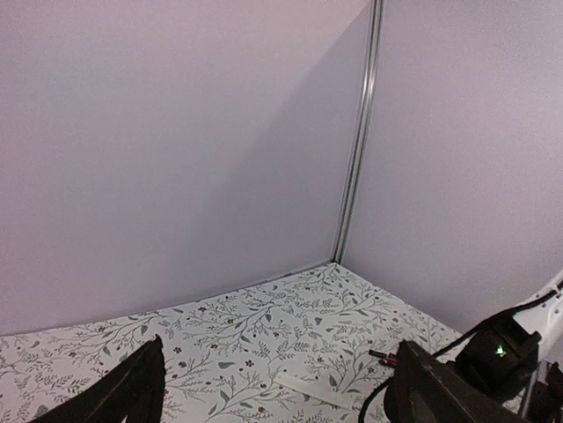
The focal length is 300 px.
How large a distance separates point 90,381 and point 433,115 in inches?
39.02

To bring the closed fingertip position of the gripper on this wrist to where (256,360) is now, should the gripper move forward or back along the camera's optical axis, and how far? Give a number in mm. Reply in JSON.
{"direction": "forward", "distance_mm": 433}

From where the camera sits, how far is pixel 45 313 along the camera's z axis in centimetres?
45.9

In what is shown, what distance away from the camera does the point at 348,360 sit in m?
0.550

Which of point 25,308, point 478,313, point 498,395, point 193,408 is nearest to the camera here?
point 498,395

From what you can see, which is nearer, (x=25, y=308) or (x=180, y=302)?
(x=25, y=308)

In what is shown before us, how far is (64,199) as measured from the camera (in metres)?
0.445

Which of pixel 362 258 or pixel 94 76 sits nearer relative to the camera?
pixel 94 76

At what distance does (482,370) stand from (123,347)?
583 millimetres

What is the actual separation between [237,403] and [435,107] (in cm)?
83.1

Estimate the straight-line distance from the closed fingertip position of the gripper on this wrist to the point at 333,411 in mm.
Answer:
450

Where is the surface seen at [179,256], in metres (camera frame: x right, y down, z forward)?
(-0.223, 0.108, 0.640)

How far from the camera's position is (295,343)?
1.937ft

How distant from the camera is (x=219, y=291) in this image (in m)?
0.745

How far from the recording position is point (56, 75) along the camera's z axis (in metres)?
0.372

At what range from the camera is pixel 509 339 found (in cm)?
22.8

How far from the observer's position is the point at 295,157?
0.775 metres

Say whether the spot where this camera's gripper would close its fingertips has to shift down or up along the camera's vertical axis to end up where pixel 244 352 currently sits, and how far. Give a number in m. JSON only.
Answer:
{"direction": "down", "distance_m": 0.234}

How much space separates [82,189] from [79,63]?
0.224 meters

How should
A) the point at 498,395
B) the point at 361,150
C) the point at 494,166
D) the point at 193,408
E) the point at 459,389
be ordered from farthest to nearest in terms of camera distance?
the point at 361,150, the point at 494,166, the point at 193,408, the point at 498,395, the point at 459,389

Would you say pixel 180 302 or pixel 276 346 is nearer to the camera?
pixel 276 346

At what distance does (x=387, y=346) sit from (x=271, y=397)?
298 millimetres

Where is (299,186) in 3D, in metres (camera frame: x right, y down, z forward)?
(0.056, -0.058, 0.820)

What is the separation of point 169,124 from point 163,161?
7.3cm

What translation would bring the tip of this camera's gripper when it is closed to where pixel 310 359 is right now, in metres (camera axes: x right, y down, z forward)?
(0.064, 0.252, 0.452)

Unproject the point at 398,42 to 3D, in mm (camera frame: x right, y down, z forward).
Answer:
(360, -498, 766)

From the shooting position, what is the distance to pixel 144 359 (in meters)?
0.079
